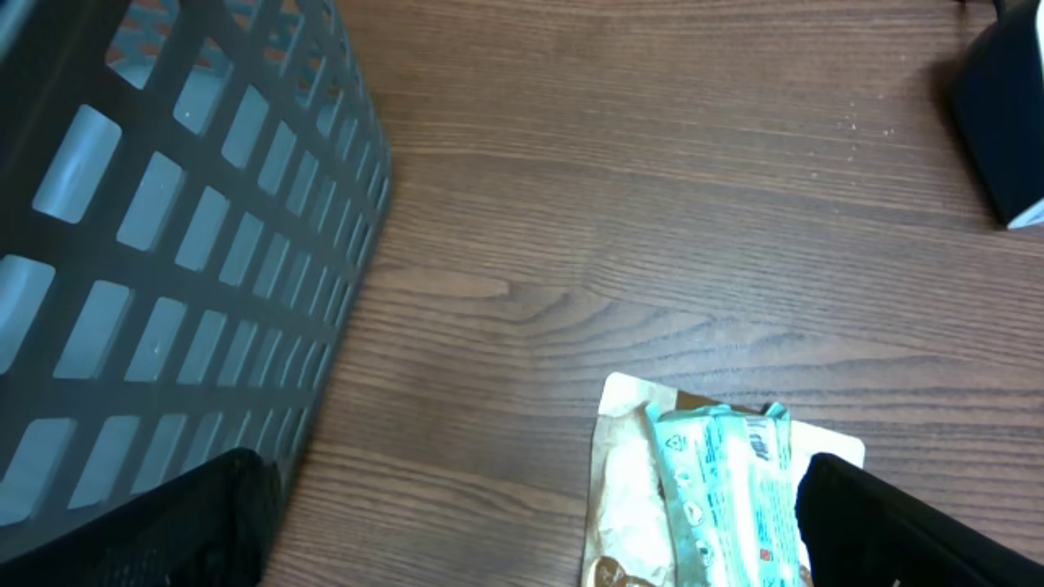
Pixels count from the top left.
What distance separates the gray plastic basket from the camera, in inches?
~6.9 inches
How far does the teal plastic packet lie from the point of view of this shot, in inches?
~11.0 inches
